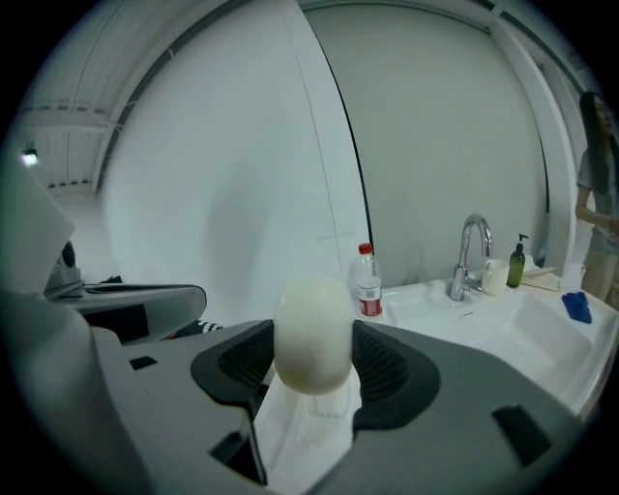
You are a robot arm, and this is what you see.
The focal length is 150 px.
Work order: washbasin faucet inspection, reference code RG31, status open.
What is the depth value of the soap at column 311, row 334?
9 centimeters

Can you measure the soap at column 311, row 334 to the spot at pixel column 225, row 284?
69 centimeters

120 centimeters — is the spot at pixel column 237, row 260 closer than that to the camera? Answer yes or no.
yes

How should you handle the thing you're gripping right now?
Hold the smooth, white, rounded object with gentle, even pressure so it doesn't slip or get crushed.

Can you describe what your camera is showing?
A gripper holds a smooth white object up in front of a white washbasin area, with a faucet and bottles nearby and a person standing off to the right.

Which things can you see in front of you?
I can see a white rounded object in the gripper, a clear bottle with a red cap, a sink with a chrome faucet, a green pump bottle, a white cup, a blue cloth-like item and a person at the right edge.

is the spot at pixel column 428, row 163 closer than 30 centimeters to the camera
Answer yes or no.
no

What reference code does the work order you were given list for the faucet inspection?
The reference code is RG31.

